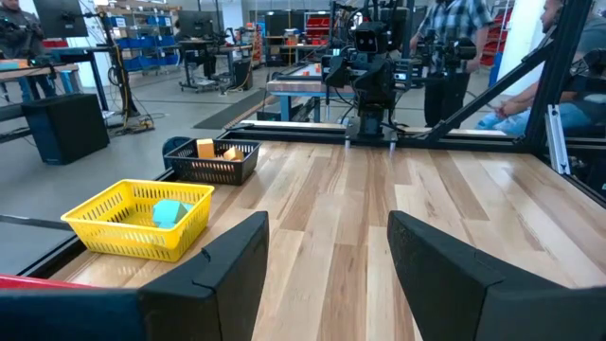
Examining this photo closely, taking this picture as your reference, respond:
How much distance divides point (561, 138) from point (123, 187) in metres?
0.803

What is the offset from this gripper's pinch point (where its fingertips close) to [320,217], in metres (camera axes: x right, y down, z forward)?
(0.013, 0.048, 0.358)

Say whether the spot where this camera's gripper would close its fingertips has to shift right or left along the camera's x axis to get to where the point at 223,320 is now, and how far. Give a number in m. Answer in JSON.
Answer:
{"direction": "left", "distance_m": 0.027}

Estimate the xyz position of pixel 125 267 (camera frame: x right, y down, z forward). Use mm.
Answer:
(-218, 114, 369)

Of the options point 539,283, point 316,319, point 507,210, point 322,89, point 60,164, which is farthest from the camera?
point 60,164

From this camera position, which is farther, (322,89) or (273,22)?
(273,22)

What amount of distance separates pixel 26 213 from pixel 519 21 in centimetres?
497.9

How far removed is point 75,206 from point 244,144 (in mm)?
2160

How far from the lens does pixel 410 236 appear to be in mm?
89

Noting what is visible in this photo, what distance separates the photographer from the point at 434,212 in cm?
47.3

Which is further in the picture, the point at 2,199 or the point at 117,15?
the point at 117,15

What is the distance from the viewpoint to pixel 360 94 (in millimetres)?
697

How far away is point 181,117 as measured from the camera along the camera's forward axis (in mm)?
3936

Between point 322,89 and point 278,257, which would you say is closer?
point 278,257

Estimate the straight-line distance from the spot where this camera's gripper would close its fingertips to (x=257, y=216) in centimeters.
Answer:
2.8

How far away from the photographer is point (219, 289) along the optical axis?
0.194 feet

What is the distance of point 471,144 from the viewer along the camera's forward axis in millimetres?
707

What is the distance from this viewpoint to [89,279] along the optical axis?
0.352 metres

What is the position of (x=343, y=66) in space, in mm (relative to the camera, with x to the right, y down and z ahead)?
(78, -219, 629)

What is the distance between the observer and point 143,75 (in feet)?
16.845

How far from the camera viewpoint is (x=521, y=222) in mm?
445

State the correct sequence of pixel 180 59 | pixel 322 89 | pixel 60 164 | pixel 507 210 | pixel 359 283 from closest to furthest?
pixel 359 283, pixel 507 210, pixel 322 89, pixel 60 164, pixel 180 59

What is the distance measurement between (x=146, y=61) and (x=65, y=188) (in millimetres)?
3008

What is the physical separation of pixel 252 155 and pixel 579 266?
50.9cm

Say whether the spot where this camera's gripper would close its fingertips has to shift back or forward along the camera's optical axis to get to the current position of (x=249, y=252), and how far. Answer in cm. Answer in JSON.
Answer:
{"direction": "back", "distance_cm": 3.2}

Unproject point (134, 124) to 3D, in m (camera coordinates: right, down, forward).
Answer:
(-2.079, -0.596, 3.722)

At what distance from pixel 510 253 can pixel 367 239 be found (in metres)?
0.178
